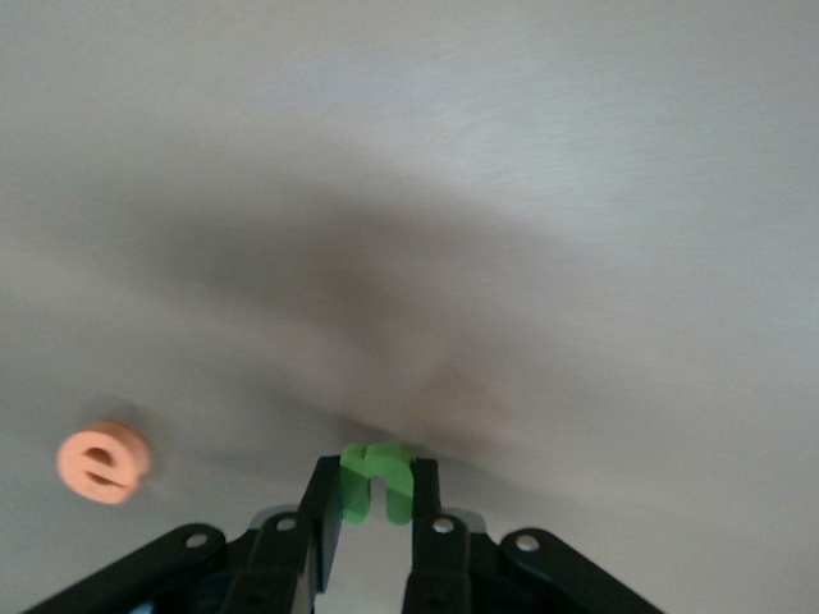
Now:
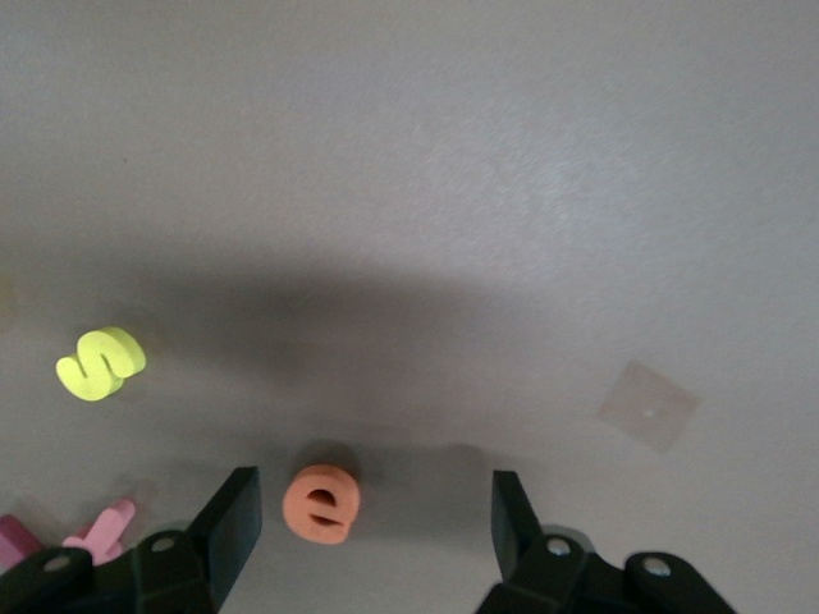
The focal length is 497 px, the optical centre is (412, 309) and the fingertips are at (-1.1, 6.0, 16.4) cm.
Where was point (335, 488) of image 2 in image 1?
[114, 449]
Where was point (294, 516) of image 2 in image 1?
[70, 471]
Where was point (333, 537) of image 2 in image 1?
[111, 497]
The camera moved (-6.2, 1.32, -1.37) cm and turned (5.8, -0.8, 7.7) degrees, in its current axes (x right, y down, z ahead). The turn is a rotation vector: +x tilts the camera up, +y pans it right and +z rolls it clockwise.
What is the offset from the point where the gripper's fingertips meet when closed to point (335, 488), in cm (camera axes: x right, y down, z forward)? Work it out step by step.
Match in image 1: (114, 449)
Lens distortion: small
With the camera's turn undone = (114, 449) rotated by (-5.8, 0.8, -7.7) degrees = (137, 544)
Parallax in x = 137 - 335 = -198 px
Pixels from centre = 137 - 412 = -275 px
Depth = (focal length × move right - pixels from centre × move ahead) / parallax = (497 × (-6.2) - (-275) × (-1.37)) / (-198) = (-3081.4 - 376.75) / (-198) = -3458.15 / (-198) = 17.5 cm
Right of the camera = (x - centre x) × depth / focal length = (335 - 412) × 17.5 / 497 = -2.7 cm
Down from the camera = (y - centre y) × depth / focal length = (488 - 309) × 17.5 / 497 = 6.3 cm
Offset = (right, down, depth) - fingertips = (-2.7, 6.3, 17.5) - (-1.1, 6.0, 16.4) = (-1.6, 0.3, 1.1) cm
Would closing now pinch that exact spot? maybe
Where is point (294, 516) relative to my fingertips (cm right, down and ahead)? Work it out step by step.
Match in image 1: (70, 471)
Lens distortion: small
With the camera's turn undone = (70, 471) rotated by (-5.8, 0.8, -7.7) degrees = (94, 573)
Parallax in x = 94 - 294 = -200 px
Pixels from centre = 94 - 412 = -318 px
Depth = (focal length × move right - pixels from centre × move ahead) / parallax = (497 × (-6.2) - (-318) × (-1.37)) / (-200) = (-3081.4 - 435.66) / (-200) = -3517.06 / (-200) = 17.6 cm
Right of the camera = (x - centre x) × depth / focal length = (294 - 412) × 17.6 / 497 = -4.2 cm
Down from the camera = (y - centre y) × depth / focal length = (516 - 309) × 17.6 / 497 = 7.3 cm
Offset = (right, down, depth) - fingertips = (-4.2, 7.3, 17.6) - (-1.1, 6.0, 16.4) = (-3.1, 1.3, 1.2) cm
Would closing now pinch that exact spot? maybe
